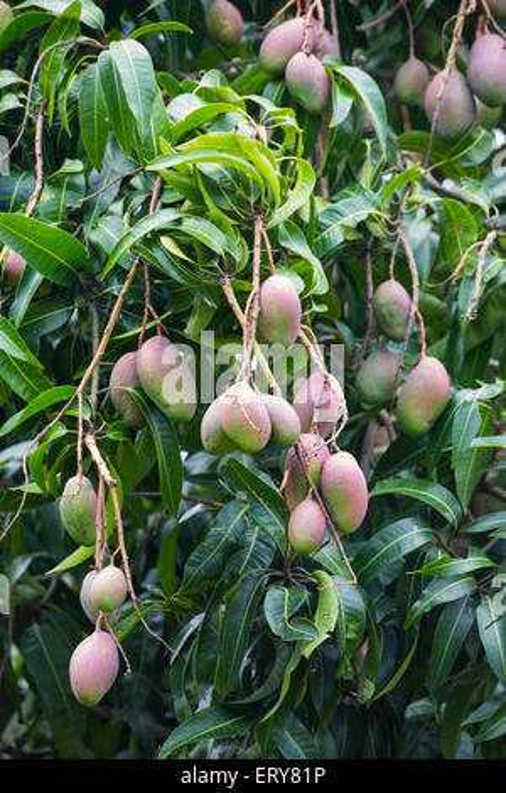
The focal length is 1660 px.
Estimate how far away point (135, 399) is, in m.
2.045
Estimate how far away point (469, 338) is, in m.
2.431
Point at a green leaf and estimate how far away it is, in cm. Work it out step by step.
Position in the image: (164, 451)
Opposite edges: (137, 388), (176, 517)
Apparent size = √((176 - 137)² + (517 - 388)²) = 135 px
Real size ≈ 16.9 cm
Distance = focal length · real size / apparent size = 1660 · 16.9 / 135 = 207.8 cm
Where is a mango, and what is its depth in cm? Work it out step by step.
Position in the image: (167, 378)
Opposite edges: (149, 339), (188, 420)
Apparent size = √((188 - 149)² + (420 - 339)²) = 90 px
Real size ≈ 10.9 cm
Distance = focal length · real size / apparent size = 1660 · 10.9 / 90 = 201.0 cm
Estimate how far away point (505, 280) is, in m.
2.359
